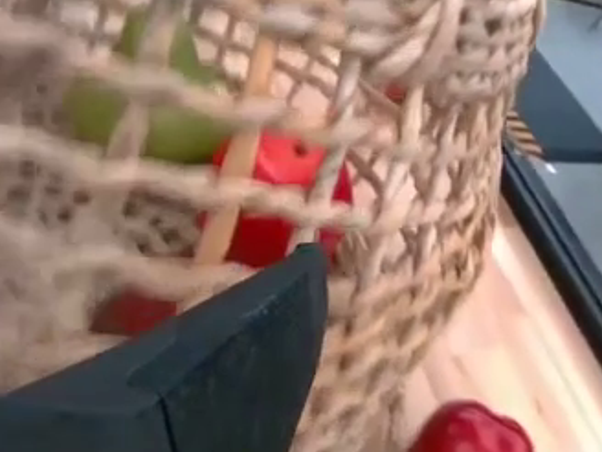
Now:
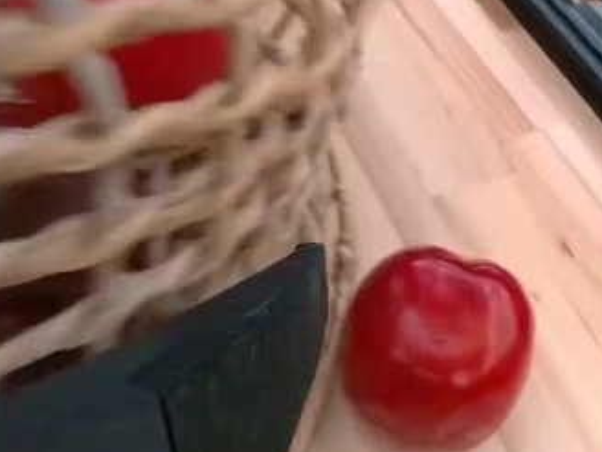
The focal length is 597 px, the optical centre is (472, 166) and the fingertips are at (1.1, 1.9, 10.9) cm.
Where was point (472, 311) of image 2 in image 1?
[501, 448]
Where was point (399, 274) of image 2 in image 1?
[452, 419]
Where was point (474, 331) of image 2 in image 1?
out of view
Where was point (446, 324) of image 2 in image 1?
out of view
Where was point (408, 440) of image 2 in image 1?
out of view
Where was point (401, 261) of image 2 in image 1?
[452, 410]
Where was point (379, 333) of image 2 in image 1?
out of view
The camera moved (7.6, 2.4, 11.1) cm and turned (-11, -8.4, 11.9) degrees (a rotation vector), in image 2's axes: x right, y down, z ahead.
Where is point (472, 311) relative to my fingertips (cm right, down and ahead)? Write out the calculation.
Same point in image 1: (501, 448)
Lens distortion: small
With the camera's turn undone = (501, 448) rotated by (11, 8.4, -11.9) degrees = (629, 303)
Parallax in x = 629 - 472 = 157 px
Pixels from centre = 629 - 472 = 157 px
Depth = (focal length * move right - pixels from centre * move ahead) / parallax = (597 * 7.6 - 157 * 11.1) / 157 = (4537.2 - 1742.7) / 157 = 2794.5 / 157 = 17.8 cm
Right of the camera = (x - centre x) * depth / focal length = (472 - 472) * 17.8 / 597 = 0.0 cm
Down from the camera = (y - centre y) * depth / focal length = (311 - 166) * 17.8 / 597 = 4.3 cm
Offset = (right, down, depth) - fingertips = (0.0, 4.3, 17.8) - (1.1, 1.9, 10.9) = (-1.1, 2.4, 6.9) cm
Is that point where the fingertips would close? no
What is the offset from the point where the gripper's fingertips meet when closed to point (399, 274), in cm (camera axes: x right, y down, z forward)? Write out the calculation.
Same point in image 1: (452, 419)
Lens distortion: small
With the camera's turn undone = (452, 419) rotated by (11, 8.4, -11.9) degrees = (577, 285)
Parallax in x = 577 - 399 = 178 px
Pixels from centre = 577 - 472 = 105 px
Depth = (focal length * move right - pixels from centre * move ahead) / parallax = (597 * 7.6 - 105 * 11.1) / 178 = (4537.2 - 1165.5) / 178 = 3371.7 / 178 = 18.9 cm
Right of the camera = (x - centre x) * depth / focal length = (399 - 472) * 18.9 / 597 = -2.3 cm
Down from the camera = (y - centre y) * depth / focal length = (274 - 166) * 18.9 / 597 = 3.4 cm
Offset = (right, down, depth) - fingertips = (-2.3, 3.4, 18.9) - (1.1, 1.9, 10.9) = (-3.4, 1.5, 8.0) cm
Is that point where the fingertips would close? no
